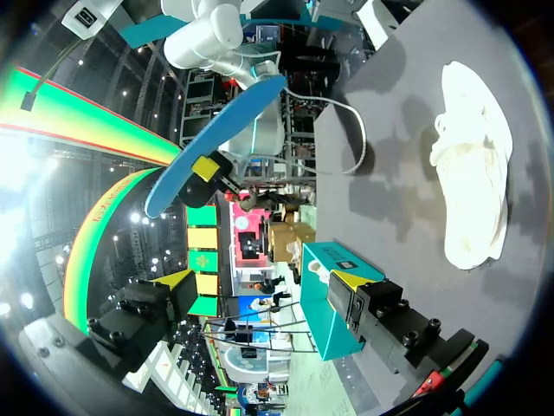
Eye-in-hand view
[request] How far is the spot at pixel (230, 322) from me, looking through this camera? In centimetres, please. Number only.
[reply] 235.5
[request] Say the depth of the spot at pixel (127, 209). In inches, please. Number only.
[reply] 165.9
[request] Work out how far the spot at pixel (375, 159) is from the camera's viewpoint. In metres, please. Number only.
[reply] 0.437
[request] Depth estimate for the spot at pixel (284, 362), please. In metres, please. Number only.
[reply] 4.451
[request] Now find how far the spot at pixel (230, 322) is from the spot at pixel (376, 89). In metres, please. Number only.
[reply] 3.020
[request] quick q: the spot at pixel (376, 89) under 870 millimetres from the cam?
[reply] yes
